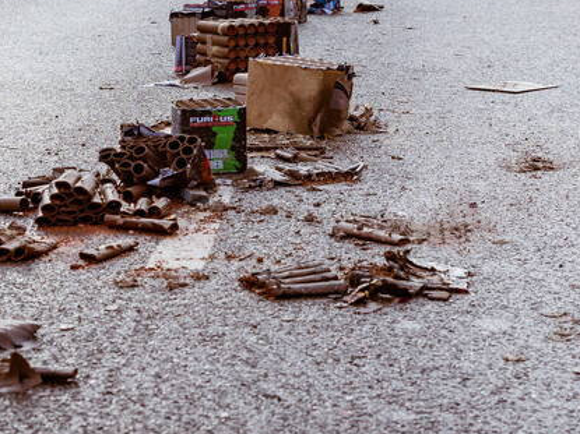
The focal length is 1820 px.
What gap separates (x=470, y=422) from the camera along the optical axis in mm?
3756

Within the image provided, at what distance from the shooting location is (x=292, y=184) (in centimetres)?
622

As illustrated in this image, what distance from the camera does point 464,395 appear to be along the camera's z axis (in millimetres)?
3932

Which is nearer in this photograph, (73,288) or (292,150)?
(73,288)

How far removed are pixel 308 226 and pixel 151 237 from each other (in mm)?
484

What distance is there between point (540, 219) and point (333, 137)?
1.60 metres

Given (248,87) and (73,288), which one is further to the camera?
(248,87)

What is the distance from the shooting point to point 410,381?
13.2 ft

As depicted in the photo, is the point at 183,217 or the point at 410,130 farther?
the point at 410,130

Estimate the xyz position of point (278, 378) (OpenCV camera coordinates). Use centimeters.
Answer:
(-2, 36, 404)

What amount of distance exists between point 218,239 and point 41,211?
23.8 inches

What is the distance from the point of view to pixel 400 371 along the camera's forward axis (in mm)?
4100

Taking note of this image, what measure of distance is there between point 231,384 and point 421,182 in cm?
241

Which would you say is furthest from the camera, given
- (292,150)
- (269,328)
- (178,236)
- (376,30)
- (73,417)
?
(376,30)

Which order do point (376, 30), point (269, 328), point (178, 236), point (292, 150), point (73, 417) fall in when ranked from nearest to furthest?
point (73, 417)
point (269, 328)
point (178, 236)
point (292, 150)
point (376, 30)

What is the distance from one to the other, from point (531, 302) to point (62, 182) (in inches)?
67.8

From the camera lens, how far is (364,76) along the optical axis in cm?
896

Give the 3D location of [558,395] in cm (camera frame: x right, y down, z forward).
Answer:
(58, 38, 394)

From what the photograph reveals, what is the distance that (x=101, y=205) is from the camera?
18.6 ft

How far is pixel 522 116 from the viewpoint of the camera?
7752 millimetres

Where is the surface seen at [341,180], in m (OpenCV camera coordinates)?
(0.18, -0.13, 6.29)

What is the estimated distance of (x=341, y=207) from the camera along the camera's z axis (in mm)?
5859

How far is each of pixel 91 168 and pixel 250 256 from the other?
1381 millimetres
